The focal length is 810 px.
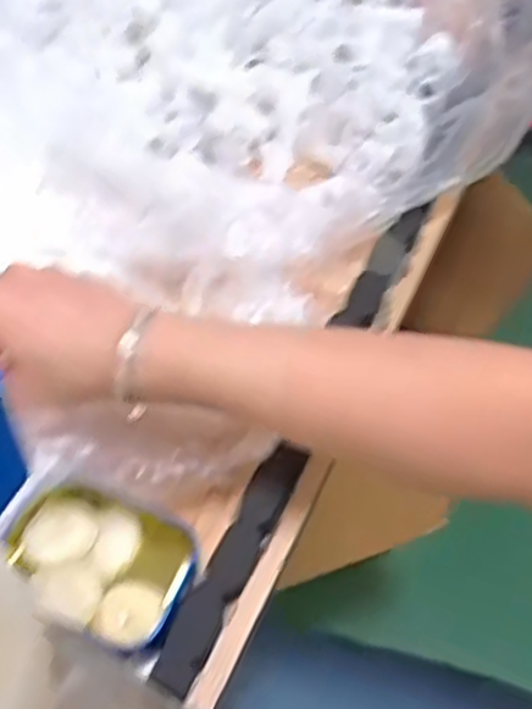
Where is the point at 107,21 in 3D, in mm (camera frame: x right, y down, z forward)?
(-124, -260, 624)

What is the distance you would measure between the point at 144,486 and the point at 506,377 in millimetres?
186

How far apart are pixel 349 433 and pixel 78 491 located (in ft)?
0.496

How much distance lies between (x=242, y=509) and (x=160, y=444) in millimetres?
56

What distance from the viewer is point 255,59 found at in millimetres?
652

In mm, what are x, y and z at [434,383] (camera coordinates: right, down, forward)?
(77, 13, 372)

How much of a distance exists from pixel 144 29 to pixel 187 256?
0.233 meters

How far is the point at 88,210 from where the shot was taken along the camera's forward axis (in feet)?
1.943

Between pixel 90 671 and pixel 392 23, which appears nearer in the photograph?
pixel 90 671

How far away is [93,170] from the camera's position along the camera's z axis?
1.910ft

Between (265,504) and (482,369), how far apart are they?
140mm

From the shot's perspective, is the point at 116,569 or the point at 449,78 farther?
the point at 449,78

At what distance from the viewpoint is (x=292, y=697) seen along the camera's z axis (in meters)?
0.531

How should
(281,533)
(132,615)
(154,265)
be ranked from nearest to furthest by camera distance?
(132,615)
(281,533)
(154,265)

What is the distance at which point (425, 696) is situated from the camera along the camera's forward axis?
1.762 ft

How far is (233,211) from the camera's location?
0.507 metres

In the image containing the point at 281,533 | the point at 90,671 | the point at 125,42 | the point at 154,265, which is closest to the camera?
the point at 90,671

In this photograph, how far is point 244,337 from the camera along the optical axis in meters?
0.395

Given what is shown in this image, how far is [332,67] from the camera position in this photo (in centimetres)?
65.1

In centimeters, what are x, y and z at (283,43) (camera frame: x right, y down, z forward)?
(1.4, -25.0, 64.4)

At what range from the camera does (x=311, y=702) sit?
20.88 inches

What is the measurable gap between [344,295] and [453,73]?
241 mm
